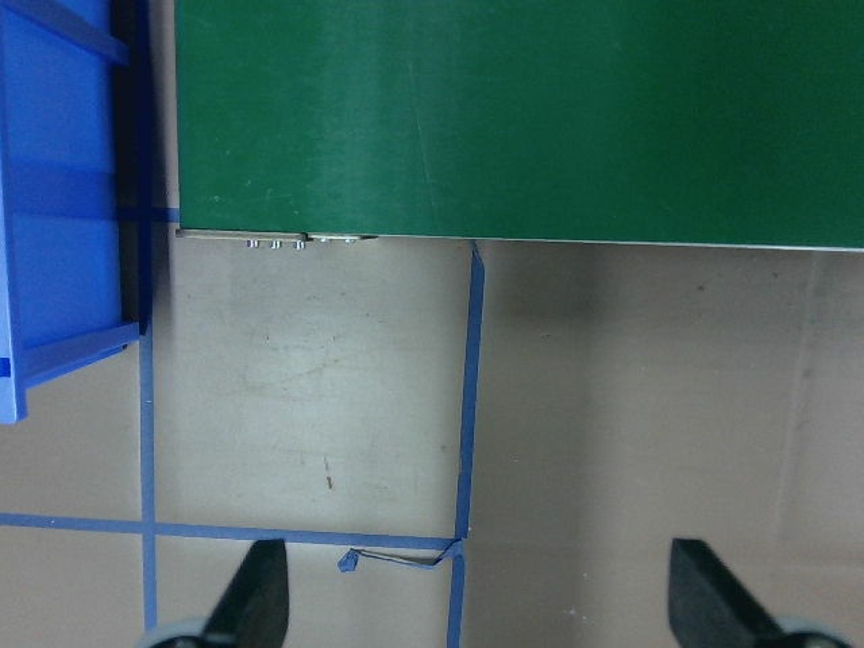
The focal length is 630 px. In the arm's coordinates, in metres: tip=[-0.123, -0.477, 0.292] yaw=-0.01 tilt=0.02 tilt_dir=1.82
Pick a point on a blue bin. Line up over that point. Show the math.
Blue bin: at (61, 320)
Going straight down, the gripper lands at: (457, 365)
Offset right in the image: about -0.239 m
Offset up in the image: about 0.046 m
Image right, in the arm's axes = (cos(yaw), sin(yaw)) = (cos(-0.01), sin(-0.01)) = (1.000, -0.010)
Image up, in the arm's axes = (-sin(yaw), cos(yaw)) = (0.010, 1.000)
Move = offset right * image right + offset up * image up = -0.239 * (1.000, -0.010) + 0.046 * (0.010, 1.000) = (-0.239, 0.048) m
Goal = tip + move = (-0.123, -0.477) + (-0.239, 0.048) = (-0.362, -0.429) m
Length of the move = sqrt((-0.239)^2 + 0.048^2) = 0.244 m
Lined up already (within 0.02 m)? 0.244 >= 0.02, so no
